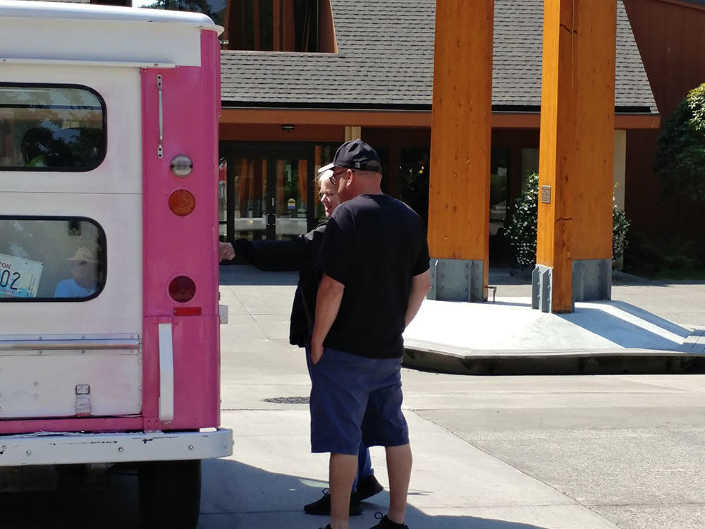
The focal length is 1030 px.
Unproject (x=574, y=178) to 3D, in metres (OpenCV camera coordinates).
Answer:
(2.40, -0.92, 11.14)

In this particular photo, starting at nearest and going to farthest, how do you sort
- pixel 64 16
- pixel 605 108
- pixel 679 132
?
pixel 64 16 < pixel 605 108 < pixel 679 132

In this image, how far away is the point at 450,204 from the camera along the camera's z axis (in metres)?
12.0

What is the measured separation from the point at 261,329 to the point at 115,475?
23.2 ft

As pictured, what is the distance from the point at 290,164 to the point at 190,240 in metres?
17.9

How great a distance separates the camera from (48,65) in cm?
444

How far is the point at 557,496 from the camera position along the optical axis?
19.0 feet

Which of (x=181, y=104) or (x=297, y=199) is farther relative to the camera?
(x=297, y=199)

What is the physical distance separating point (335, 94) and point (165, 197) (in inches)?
631

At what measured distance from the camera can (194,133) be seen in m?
4.57

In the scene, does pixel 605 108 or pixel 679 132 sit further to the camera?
pixel 679 132

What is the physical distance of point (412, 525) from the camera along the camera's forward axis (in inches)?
206

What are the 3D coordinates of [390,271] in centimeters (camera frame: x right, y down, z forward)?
(17, 3, 464)

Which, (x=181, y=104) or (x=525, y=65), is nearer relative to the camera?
(x=181, y=104)

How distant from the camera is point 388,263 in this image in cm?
463

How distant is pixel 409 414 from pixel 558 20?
16.6 ft

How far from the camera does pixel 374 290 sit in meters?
4.61

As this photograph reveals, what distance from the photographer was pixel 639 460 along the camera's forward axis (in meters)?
6.64

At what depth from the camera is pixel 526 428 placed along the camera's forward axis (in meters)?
7.61

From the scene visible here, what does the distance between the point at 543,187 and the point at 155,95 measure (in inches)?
293

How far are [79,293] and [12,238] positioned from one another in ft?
1.21

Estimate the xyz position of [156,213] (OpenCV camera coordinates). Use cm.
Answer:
(-86, -22, 454)

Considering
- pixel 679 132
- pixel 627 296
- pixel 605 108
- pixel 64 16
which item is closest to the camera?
pixel 64 16
